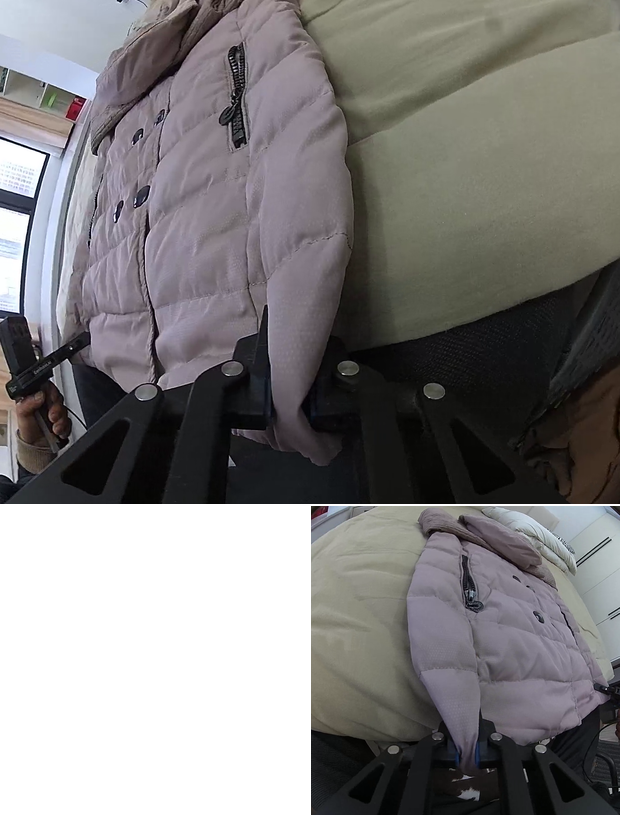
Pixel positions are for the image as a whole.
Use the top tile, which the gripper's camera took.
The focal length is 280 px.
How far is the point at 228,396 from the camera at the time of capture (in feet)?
0.209

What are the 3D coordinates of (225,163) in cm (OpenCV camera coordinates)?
(-4.8, -5.1, 15.0)

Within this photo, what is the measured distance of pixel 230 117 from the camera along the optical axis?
15.7cm

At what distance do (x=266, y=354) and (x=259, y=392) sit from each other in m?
0.015

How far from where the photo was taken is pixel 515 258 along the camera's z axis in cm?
8.2

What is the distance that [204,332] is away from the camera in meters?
0.131

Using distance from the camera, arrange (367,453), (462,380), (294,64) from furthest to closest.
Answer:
1. (294,64)
2. (462,380)
3. (367,453)

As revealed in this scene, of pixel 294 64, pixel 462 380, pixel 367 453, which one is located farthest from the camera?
pixel 294 64

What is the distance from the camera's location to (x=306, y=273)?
8.7 cm

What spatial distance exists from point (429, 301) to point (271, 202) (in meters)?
0.070

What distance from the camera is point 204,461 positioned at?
0.133 feet

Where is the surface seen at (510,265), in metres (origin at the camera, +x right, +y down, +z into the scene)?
(0.074, 0.005, 0.083)

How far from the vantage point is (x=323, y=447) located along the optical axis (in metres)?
0.070

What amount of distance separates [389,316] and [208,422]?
0.073 meters

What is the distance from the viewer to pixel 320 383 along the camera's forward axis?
0.237ft

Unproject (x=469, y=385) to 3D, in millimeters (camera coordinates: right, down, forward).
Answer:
(54, 45, 76)

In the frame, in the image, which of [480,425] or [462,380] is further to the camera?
[462,380]

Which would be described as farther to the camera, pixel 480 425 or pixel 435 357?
pixel 435 357

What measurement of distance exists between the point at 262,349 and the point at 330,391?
2.6cm

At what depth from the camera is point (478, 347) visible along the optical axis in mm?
79

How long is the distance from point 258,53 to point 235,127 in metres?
0.059

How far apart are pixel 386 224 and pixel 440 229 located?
0.022m
